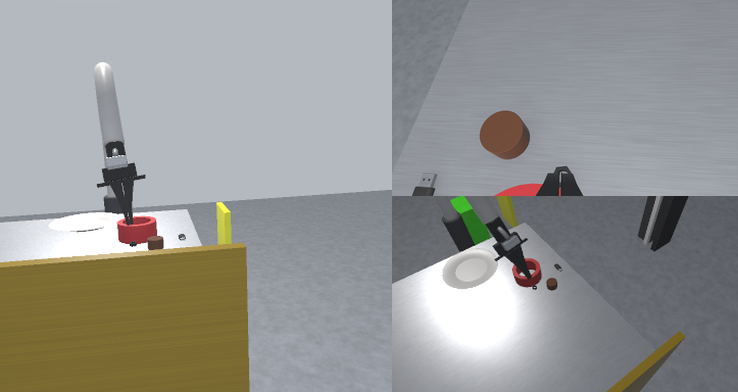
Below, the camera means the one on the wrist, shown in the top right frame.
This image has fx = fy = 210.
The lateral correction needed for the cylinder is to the left.
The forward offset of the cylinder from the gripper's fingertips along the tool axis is 5.0 centimetres.
